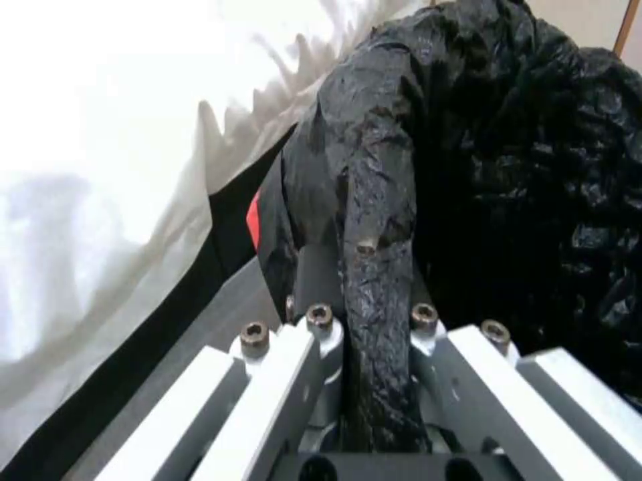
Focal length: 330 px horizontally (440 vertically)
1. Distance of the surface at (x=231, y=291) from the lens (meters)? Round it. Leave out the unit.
0.47
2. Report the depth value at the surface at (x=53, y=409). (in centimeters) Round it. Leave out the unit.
25
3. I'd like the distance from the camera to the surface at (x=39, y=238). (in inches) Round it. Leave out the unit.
8
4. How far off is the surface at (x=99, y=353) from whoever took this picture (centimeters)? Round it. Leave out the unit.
27
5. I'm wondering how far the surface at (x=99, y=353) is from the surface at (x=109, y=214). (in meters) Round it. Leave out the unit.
0.10
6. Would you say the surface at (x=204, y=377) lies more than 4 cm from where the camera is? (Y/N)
Y
